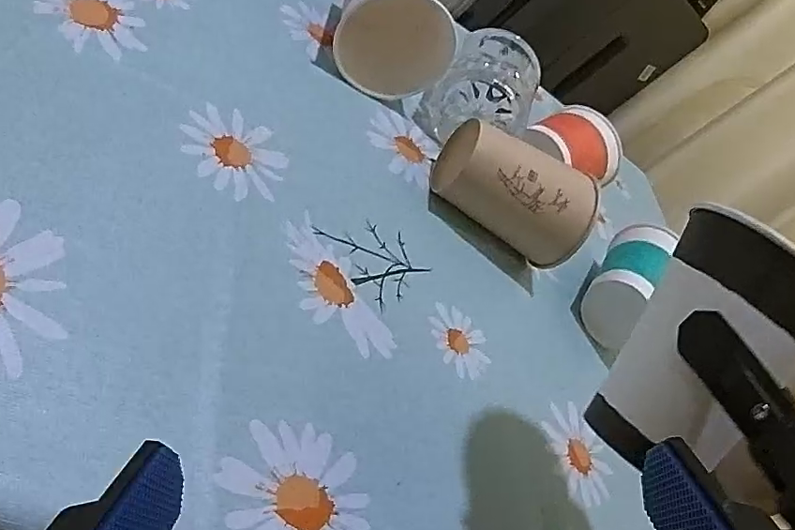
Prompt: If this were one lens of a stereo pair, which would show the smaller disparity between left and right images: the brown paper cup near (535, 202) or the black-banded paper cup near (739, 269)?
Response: The brown paper cup.

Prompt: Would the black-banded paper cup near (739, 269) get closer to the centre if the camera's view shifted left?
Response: No.

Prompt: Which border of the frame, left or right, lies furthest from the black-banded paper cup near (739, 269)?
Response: Left.

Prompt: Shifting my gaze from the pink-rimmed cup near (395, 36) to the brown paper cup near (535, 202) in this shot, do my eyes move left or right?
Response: Right.

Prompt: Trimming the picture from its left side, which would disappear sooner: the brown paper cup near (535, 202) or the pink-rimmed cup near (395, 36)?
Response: The pink-rimmed cup.

